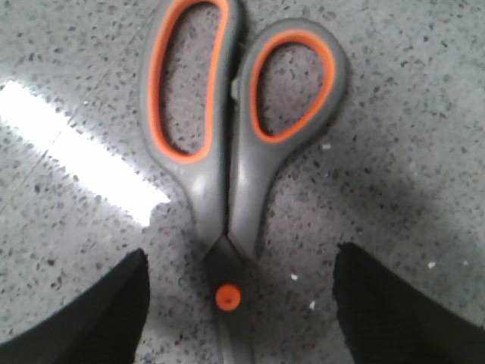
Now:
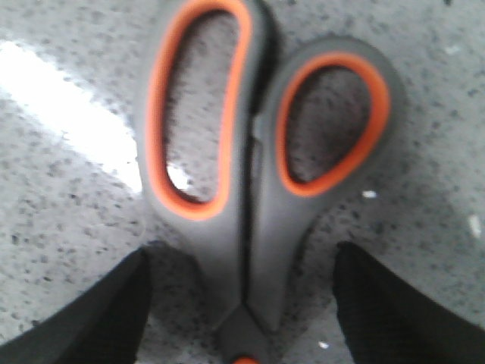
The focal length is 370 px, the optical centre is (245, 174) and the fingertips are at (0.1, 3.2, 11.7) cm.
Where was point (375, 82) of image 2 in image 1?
[325, 52]
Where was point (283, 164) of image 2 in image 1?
[255, 116]
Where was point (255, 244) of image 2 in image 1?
[233, 184]
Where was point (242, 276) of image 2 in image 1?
[223, 213]
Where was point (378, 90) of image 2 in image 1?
[328, 59]
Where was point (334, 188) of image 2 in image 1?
[296, 136]
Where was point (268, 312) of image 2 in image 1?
[245, 240]
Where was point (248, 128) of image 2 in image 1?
[228, 89]
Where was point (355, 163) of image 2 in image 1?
[312, 115]
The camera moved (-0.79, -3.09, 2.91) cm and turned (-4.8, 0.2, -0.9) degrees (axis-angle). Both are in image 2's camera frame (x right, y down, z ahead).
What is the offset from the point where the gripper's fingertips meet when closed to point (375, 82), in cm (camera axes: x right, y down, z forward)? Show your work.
In image 1: (325, 52)
Lens distortion: small
With the camera's turn undone = (325, 52) rotated by (4.8, -0.2, 0.9) degrees = (328, 18)
Shift in y = 18 - 82 = -64 px
Pixels from centre = 18 - 174 = -156 px
Depth = (focal length * move down - pixels from centre * move ahead) / shift = (370 * (-3.09) - (-156) * 2.91) / (-64) = (-1143.3 - (-453.96)) / (-64) = -689.34 / (-64) = 10.8 cm
Right of the camera = (x - centre x) * depth / focal length = (375 - 245) * 10.8 / 370 = 3.8 cm
Down from the camera = (y - centre y) * depth / focal length = (82 - 174) * 10.8 / 370 = -2.7 cm
From the fingertips = (right, down, depth) - fingertips = (3.8, -2.7, 10.8) - (0.1, 3.2, 11.7) = (3.7, -5.9, -0.9) cm
Would the fingertips close on that exact spot? no
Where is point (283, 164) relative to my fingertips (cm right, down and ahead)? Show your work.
In image 1: (255, 116)
Lens distortion: small
With the camera's turn undone = (255, 116) rotated by (4.8, -0.2, 0.9) degrees = (255, 84)
Shift in y = 84 - 164 = -80 px
Pixels from centre = 84 - 174 = -90 px
Depth = (focal length * move down - pixels from centre * move ahead) / shift = (370 * (-3.09) - (-90) * 2.91) / (-80) = (-1143.3 - (-261.9)) / (-80) = -881.4 / (-80) = 11.0 cm
Right of the camera = (x - centre x) * depth / focal length = (283 - 245) * 11.0 / 370 = 1.1 cm
Down from the camera = (y - centre y) * depth / focal length = (164 - 174) * 11.0 / 370 = -0.3 cm
From the fingertips = (right, down, depth) - fingertips = (1.1, -0.3, 11.0) - (0.1, 3.2, 11.7) = (1.0, -3.5, -0.7) cm
Would the fingertips close on that exact spot? no
